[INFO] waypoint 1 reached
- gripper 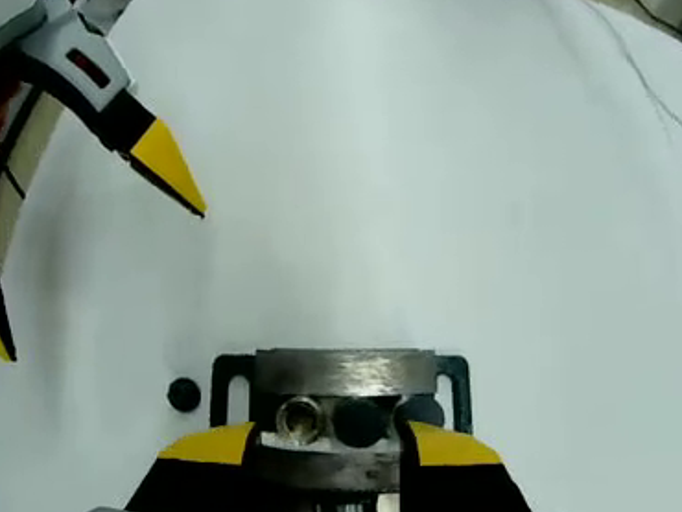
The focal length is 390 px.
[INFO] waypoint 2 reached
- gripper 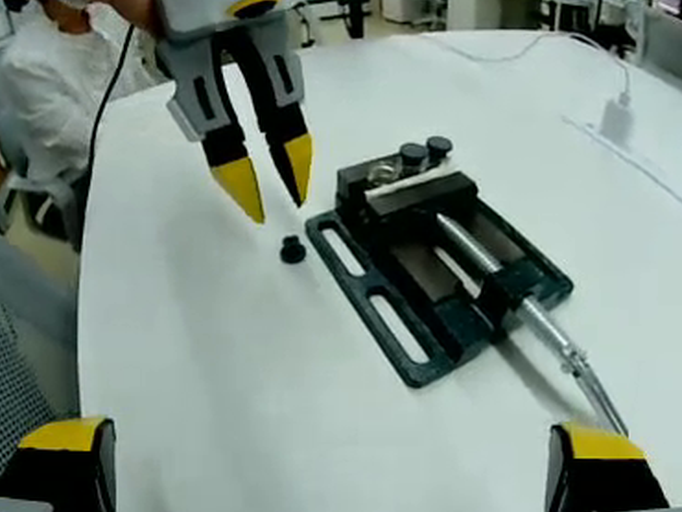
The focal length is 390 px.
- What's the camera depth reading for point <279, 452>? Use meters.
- 0.174 metres
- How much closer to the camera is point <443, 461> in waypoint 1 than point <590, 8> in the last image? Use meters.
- 2.769 metres
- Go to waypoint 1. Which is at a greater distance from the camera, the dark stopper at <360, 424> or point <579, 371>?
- point <579, 371>
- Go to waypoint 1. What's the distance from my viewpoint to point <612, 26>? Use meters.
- 0.400 metres
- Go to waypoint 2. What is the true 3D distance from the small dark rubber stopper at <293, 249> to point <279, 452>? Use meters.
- 0.137 metres
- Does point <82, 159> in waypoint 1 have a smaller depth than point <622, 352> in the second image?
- nope
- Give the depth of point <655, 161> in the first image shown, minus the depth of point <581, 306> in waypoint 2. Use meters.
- 0.060 metres
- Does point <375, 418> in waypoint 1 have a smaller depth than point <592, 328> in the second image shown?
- yep
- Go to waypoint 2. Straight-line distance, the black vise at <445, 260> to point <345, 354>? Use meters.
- 0.085 metres
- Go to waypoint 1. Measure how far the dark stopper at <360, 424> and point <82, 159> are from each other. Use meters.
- 0.274 metres
